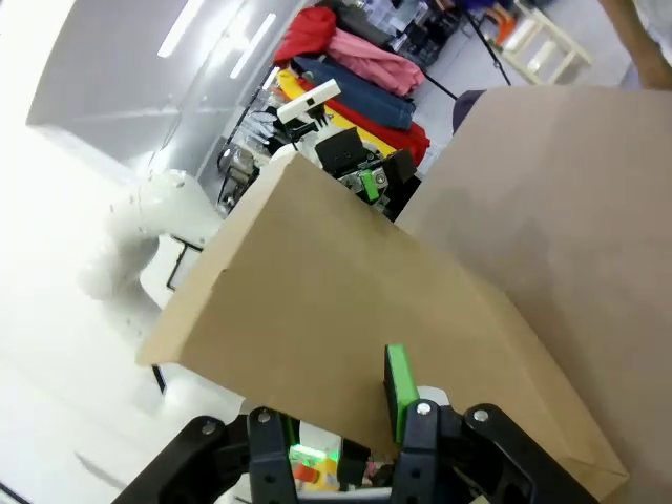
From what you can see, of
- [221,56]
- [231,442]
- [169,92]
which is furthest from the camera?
[221,56]

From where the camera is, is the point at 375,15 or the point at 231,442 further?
the point at 375,15

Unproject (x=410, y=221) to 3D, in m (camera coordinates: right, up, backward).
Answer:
(0.150, 0.078, -0.761)

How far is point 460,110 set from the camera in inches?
47.61

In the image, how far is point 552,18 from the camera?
226.9cm

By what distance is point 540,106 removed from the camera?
0.480 meters

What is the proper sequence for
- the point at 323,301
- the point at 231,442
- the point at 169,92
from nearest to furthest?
1. the point at 231,442
2. the point at 323,301
3. the point at 169,92

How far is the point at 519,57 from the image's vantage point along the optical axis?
1.984 meters

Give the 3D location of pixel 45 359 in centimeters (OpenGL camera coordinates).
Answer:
(-114.2, -39.4, -114.7)

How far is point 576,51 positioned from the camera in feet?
5.408

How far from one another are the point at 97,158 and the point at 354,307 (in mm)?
2078

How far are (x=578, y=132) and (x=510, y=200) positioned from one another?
0.420 feet

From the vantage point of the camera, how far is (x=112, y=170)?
1.700 meters

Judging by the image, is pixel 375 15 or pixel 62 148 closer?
pixel 62 148

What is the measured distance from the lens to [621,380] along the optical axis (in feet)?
0.679

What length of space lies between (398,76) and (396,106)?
196mm

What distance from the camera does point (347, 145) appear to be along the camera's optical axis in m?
0.403

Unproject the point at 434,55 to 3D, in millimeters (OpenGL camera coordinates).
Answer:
(1587, 3311, -5415)

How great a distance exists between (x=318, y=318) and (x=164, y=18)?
3135 millimetres

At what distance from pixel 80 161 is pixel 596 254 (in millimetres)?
1981

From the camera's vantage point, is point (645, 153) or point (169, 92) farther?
point (169, 92)

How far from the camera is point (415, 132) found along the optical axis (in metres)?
1.751

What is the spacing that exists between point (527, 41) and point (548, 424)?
8.190 feet
